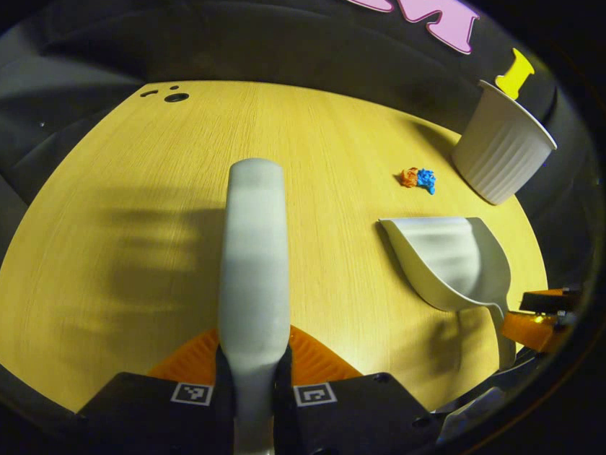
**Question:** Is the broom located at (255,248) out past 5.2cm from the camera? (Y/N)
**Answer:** Y

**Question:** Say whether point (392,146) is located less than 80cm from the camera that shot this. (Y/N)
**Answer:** Y

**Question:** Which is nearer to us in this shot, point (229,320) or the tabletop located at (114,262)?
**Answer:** point (229,320)

